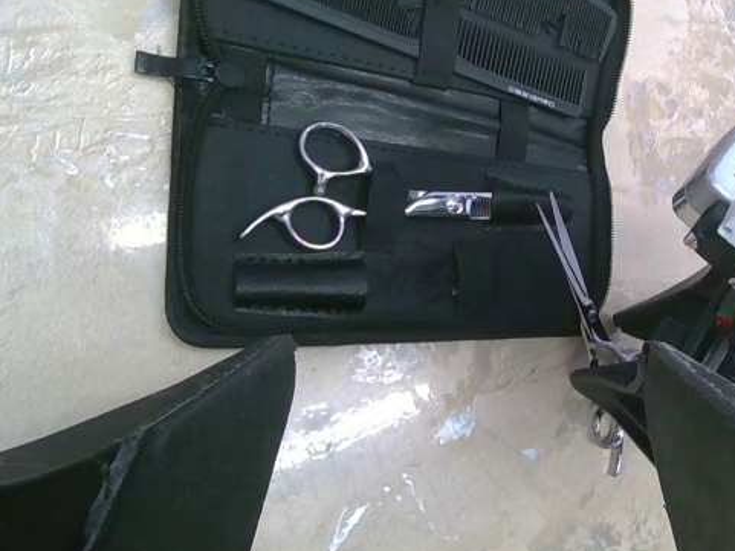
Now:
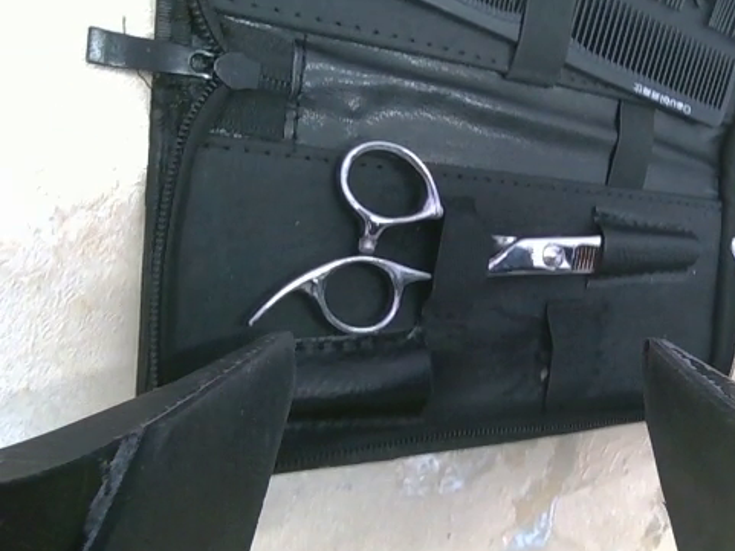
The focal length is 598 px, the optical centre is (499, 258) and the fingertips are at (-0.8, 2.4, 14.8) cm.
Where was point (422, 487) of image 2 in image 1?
[370, 376]
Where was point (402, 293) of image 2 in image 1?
[345, 223]
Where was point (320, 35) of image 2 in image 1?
[283, 55]
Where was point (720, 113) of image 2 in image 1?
[578, 107]
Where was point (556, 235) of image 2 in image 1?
[457, 191]
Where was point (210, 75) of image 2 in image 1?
[212, 79]
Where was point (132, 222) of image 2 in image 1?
[162, 173]
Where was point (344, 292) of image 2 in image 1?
[304, 220]
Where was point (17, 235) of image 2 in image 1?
[90, 179]
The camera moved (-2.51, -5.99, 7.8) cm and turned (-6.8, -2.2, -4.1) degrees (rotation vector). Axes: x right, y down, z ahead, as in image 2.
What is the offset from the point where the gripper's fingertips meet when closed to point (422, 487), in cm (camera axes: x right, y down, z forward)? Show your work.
Same point in image 1: (370, 376)
Lens distortion: small
Corrected for the turn = (370, 376) rotated by (6.8, 2.2, 4.1) degrees = (390, 295)
Shift in y = 295 - 487 = -192 px
Pixels from centre = 295 - 258 = 37 px
Depth = (focal length * move down - pixels from centre * move ahead) / shift = (598 * (-5.99) - 37 * 7.8) / (-192) = (-3582.02 - 288.6) / (-192) = -3870.62 / (-192) = 20.2 cm
Right of the camera = (x - centre x) * depth / focal length = (422 - 499) * 20.2 / 598 = -2.6 cm
Down from the camera = (y - centre y) * depth / focal length = (487 - 258) * 20.2 / 598 = 7.7 cm
Offset = (right, down, depth) - fingertips = (-2.6, 7.7, 20.2) - (-0.8, 2.4, 14.8) = (-1.8, 5.3, 5.4) cm
Between the fingers? no
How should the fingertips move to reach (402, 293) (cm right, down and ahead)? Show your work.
Same point in image 1: (345, 223)
Lens distortion: small
Corrected for the turn = (345, 223) rotated by (6.8, 2.2, 4.1) degrees = (373, 141)
Shift in y = 141 - 293 = -152 px
Pixels from centre = 141 - 258 = -117 px
Depth = (focal length * move down - pixels from centre * move ahead) / shift = (598 * (-5.99) - (-117) * 7.8) / (-152) = (-3582.02 - (-912.6)) / (-152) = -2669.42 / (-152) = 17.6 cm
Right of the camera = (x - centre x) * depth / focal length = (402 - 499) * 17.6 / 598 = -2.9 cm
Down from the camera = (y - centre y) * depth / focal length = (293 - 258) * 17.6 / 598 = 1.0 cm
Offset = (right, down, depth) - fingertips = (-2.9, 1.0, 17.6) - (-0.8, 2.4, 14.8) = (-2.1, -1.4, 2.8) cm
Between the fingers? no
